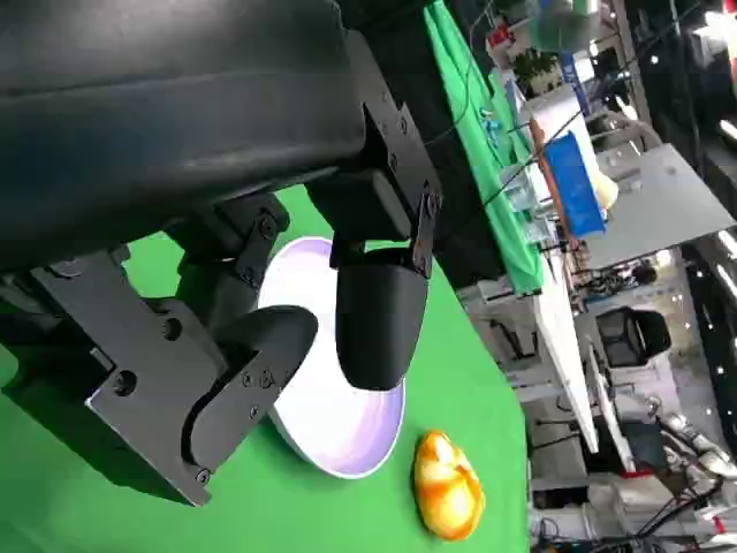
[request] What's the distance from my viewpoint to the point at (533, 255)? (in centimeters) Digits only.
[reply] 107.7
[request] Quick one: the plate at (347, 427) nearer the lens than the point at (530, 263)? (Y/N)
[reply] Y.
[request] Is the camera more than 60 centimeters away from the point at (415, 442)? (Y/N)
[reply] N.
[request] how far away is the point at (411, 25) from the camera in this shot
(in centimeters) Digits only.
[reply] 92.7
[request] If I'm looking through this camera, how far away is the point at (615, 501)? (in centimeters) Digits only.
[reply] 209.1
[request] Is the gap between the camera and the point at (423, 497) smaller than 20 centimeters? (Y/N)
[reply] N.
